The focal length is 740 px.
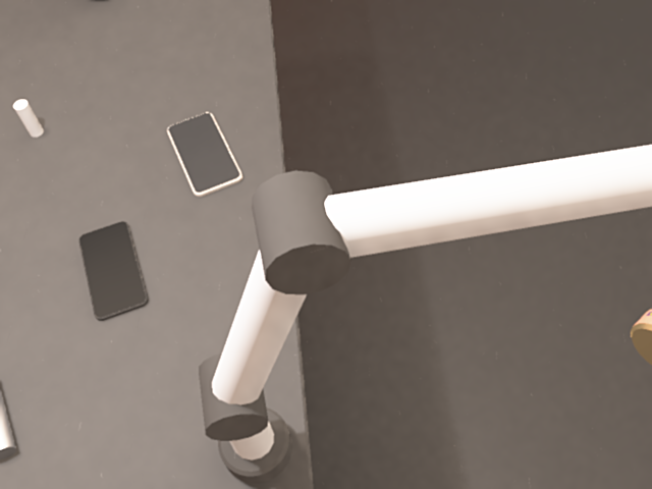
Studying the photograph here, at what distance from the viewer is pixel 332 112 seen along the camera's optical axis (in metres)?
2.321

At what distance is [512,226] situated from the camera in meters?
0.564

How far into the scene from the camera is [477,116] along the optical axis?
7.402 ft

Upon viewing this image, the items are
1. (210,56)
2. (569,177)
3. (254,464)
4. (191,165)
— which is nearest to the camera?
(569,177)

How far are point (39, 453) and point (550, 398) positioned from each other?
120.5 centimetres

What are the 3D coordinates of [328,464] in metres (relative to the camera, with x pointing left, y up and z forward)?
(-0.006, -0.500, 1.684)

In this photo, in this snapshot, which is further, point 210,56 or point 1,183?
point 210,56

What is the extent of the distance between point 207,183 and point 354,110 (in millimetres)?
1275

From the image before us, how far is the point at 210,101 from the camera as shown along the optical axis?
1.230 metres

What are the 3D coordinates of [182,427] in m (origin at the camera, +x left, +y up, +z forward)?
(0.175, -0.224, 0.905)

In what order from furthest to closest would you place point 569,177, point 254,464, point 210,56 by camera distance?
point 210,56 > point 254,464 > point 569,177

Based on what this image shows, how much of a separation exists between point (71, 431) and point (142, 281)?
21.9cm

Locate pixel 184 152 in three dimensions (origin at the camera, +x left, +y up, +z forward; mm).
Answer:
(221, 144, 1157)

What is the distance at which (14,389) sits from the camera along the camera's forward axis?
955 mm

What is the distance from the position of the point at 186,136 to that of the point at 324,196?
2.237 ft

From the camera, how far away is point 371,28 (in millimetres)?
2536

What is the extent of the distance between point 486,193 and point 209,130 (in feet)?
2.345

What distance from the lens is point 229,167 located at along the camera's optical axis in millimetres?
1130

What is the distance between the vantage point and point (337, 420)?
1742 mm

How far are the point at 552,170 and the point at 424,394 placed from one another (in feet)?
4.163

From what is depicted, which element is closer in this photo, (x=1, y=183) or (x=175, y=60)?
(x=1, y=183)

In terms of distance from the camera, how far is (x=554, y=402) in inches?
67.66

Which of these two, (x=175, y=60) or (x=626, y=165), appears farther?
(x=175, y=60)
